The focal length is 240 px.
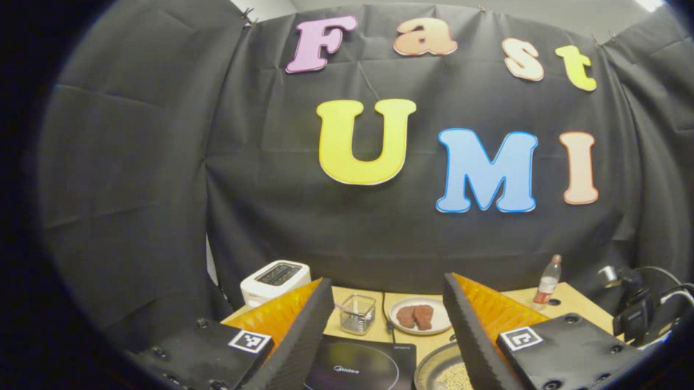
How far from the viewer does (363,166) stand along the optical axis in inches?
32.20

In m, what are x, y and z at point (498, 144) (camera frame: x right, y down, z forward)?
(0.551, -0.203, 0.716)

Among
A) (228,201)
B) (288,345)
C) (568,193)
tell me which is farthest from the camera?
(228,201)

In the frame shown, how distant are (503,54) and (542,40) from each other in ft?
1.24

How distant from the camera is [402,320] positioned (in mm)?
609

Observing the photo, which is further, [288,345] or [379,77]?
[379,77]

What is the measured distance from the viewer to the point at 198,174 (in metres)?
0.88

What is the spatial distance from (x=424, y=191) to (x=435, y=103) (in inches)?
15.06

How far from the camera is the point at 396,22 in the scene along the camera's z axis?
868mm

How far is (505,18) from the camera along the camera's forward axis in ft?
2.31

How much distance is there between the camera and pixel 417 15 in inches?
33.19

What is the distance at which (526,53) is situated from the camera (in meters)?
0.69

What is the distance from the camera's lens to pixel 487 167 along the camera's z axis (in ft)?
2.35

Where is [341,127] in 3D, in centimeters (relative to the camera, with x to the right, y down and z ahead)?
(-2.5, -28.4, 84.2)

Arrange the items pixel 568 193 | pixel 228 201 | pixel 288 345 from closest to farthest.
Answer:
pixel 288 345, pixel 568 193, pixel 228 201

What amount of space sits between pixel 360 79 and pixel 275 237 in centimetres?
80.2

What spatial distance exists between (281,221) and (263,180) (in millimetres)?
194

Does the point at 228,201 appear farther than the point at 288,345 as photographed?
Yes

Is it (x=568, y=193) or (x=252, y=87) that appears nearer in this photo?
(x=568, y=193)

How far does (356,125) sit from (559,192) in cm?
86.8

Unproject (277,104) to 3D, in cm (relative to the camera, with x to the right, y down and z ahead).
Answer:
(-31.2, -43.4, 92.4)

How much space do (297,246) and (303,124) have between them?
21.36 inches

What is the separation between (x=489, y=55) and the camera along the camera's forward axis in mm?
731
